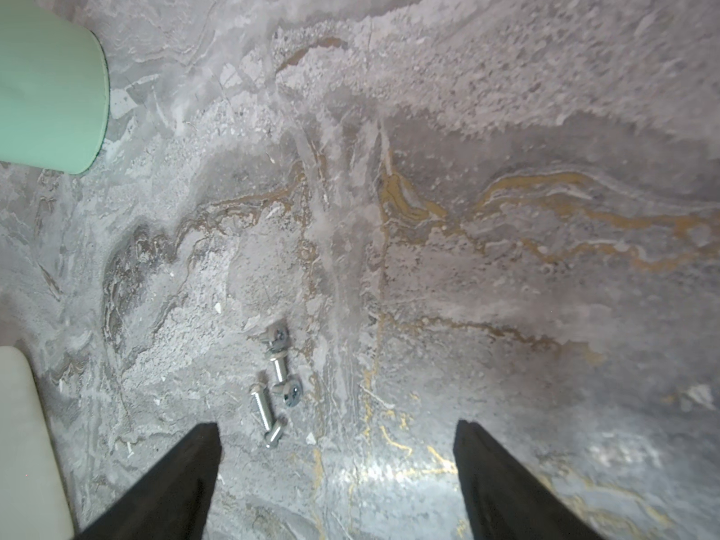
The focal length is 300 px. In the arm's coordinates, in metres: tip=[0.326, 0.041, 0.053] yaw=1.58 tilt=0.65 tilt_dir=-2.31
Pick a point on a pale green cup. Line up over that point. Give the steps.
Pale green cup: pixel (19, 83)
Spot straight below the gripper: (389, 386)
Gap right in the picture ≈ -0.221 m
Gap up in the picture ≈ 0.151 m
Picture right, in the arm's axes = (cos(yaw), sin(yaw)) = (cos(1.58), sin(1.58)) = (-0.009, 1.000)
Picture up, in the arm's axes = (-sin(yaw), cos(yaw)) = (-1.000, -0.009)
Move = gap right · picture right + gap up · picture up = -0.221 · (-0.009, 1.000) + 0.151 · (-1.000, -0.009) = (-0.149, -0.222) m
Target = tip + move = (0.326, 0.041) + (-0.149, -0.222) = (0.177, -0.181) m
Length of the move = √((-0.149)² + (-0.222)²) = 0.267 m
Already lined up (within 0.02 m)? 0.267 ≥ 0.02, so no
